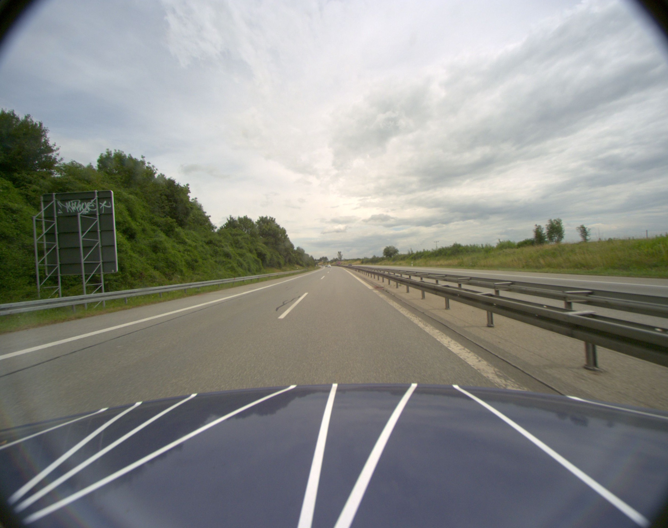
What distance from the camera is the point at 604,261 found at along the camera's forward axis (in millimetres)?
18329

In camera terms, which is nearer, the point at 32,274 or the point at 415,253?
the point at 32,274

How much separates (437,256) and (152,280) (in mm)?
48366

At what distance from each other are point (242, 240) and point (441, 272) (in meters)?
30.4

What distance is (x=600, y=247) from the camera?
20150 mm

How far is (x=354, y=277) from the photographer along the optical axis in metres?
24.7

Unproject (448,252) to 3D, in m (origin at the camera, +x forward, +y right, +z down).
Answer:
(46.19, 22.27, -2.86)

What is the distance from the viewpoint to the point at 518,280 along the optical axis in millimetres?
14574

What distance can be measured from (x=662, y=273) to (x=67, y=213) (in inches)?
1176

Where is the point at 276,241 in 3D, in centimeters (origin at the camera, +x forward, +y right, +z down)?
(6020, -1512, -635)

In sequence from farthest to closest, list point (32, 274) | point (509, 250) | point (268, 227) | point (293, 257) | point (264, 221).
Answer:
point (293, 257) → point (264, 221) → point (268, 227) → point (509, 250) → point (32, 274)

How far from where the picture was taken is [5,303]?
30.9 feet

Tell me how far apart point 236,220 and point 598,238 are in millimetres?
48782

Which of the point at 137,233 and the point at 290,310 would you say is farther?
the point at 137,233

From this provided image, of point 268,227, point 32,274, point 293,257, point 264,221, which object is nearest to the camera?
point 32,274

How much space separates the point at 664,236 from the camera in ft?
55.0

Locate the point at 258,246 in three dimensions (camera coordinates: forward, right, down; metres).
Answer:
(42.30, -13.92, -3.66)

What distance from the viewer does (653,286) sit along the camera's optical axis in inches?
400

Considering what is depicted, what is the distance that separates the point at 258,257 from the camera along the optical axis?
4274 cm

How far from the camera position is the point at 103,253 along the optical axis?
1089 cm

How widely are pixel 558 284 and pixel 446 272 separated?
11.9m

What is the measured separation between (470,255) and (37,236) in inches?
1777

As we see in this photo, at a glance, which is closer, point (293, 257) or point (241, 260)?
point (241, 260)
